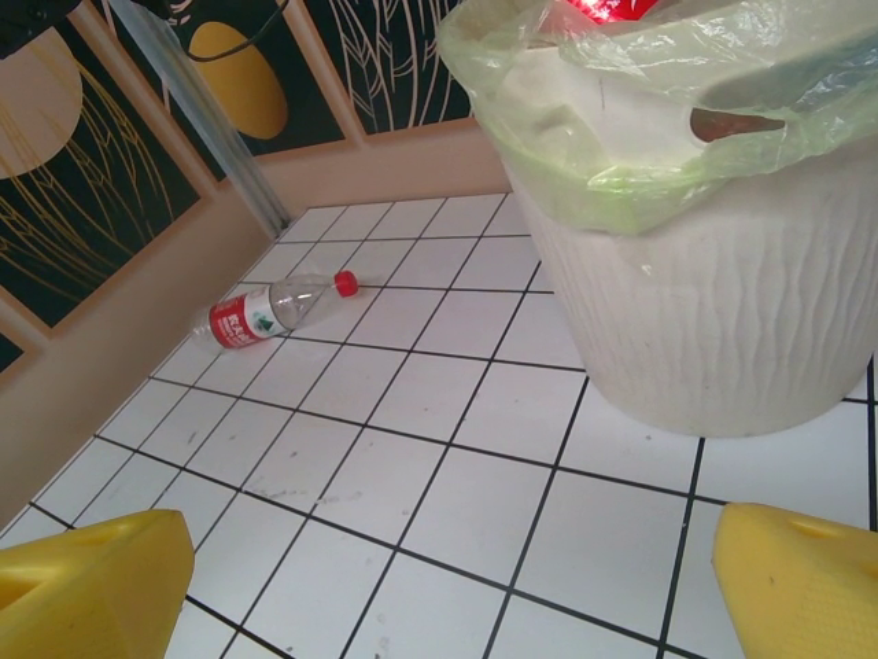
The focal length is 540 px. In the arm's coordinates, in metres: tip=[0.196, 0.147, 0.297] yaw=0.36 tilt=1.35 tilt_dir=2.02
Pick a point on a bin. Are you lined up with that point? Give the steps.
Bin: at (687, 150)
Going straight down, the gripper lands: below the image
Gap right in the image ≈ 0.097 m
Gap up in the image ≈ 0.177 m
Image right, in the arm's axes = (cos(yaw), sin(yaw)) = (cos(0.36), sin(0.36)) = (0.936, 0.352)
Image up, in the arm's axes = (-sin(yaw), cos(yaw)) = (-0.352, 0.936)
Move = gap right × image right + gap up × image up = 0.097 × (0.936, 0.352) + 0.177 × (-0.352, 0.936) = (0.028, 0.200) m
Goal = tip + move = (0.196, 0.147) + (0.028, 0.200) = (0.224, 0.347) m
Distance to move = √(0.028² + 0.200²) = 0.202 m
Lined up (within 0.02 m)? 0.202 ≥ 0.02, so no
